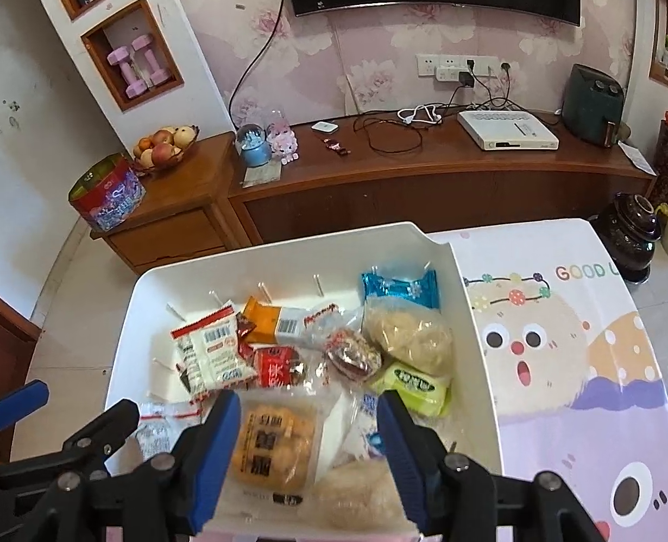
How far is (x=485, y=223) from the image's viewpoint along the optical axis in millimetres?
1162

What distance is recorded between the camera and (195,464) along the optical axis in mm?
68

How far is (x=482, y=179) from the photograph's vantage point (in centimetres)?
99.1

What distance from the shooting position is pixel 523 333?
0.957 ft

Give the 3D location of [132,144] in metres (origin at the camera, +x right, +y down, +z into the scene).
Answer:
(-0.779, -0.534, 1.076)

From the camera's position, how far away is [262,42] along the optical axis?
37.33 inches

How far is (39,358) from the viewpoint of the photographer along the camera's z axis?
1.229 metres

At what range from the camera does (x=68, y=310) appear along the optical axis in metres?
1.396

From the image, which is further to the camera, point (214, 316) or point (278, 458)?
point (214, 316)

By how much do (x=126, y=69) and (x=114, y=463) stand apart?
4.174 ft

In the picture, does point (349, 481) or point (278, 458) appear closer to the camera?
point (349, 481)

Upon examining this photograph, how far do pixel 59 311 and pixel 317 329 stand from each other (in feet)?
6.259

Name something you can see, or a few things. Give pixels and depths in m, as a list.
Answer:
- pastry tray (277,445): 0.226 m

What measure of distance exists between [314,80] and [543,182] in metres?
0.892

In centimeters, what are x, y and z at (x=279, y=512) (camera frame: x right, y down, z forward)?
(-3.7, 17.7, 19.6)

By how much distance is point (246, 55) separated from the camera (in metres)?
0.982

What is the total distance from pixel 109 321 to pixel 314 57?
1.415m

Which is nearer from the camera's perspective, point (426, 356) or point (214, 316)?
point (426, 356)
